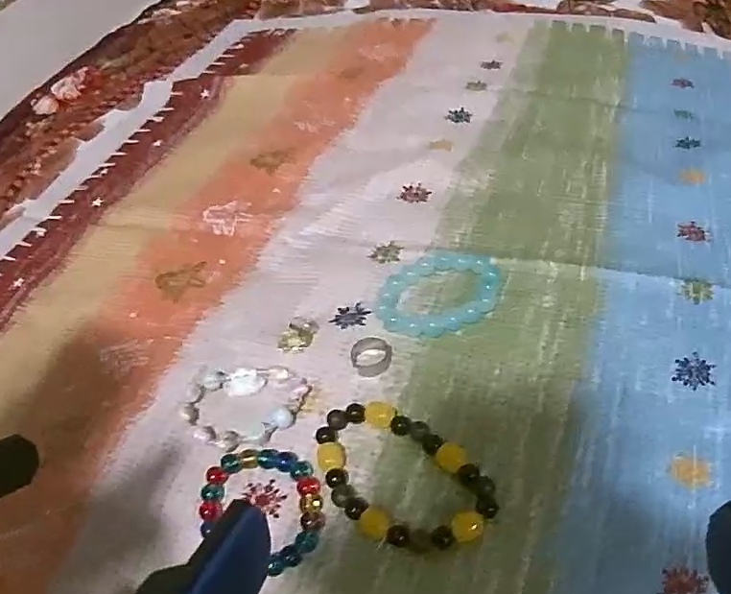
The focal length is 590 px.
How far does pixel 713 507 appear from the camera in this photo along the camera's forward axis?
21.3 centimetres

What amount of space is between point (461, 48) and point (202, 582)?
599 mm

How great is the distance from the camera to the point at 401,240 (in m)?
0.380

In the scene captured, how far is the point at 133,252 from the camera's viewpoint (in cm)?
43.0

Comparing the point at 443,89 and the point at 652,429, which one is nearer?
the point at 652,429

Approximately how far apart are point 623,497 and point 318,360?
0.565 feet

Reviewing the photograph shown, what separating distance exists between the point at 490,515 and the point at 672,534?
80mm

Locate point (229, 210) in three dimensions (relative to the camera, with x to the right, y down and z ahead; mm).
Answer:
(-105, -66, 439)

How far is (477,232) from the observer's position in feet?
1.221

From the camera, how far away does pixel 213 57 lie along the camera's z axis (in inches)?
27.63

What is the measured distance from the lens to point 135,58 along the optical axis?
754 millimetres

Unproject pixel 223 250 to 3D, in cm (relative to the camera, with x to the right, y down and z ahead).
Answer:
(-10.1, -3.3, 40.7)

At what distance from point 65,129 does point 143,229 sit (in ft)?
1.027

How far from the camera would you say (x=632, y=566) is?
20.4cm

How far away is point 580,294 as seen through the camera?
318 mm

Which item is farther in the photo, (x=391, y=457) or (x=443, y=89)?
(x=443, y=89)

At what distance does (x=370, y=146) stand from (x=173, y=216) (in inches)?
6.58

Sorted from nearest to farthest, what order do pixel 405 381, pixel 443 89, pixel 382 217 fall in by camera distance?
pixel 405 381, pixel 382 217, pixel 443 89

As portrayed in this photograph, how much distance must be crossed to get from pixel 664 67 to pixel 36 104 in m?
0.800

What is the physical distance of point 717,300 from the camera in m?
0.293

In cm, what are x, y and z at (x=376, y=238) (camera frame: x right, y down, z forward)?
(0.7, -3.8, 38.5)

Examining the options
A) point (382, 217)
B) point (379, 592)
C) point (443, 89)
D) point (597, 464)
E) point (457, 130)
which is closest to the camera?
point (379, 592)

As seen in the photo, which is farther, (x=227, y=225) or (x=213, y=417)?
(x=227, y=225)
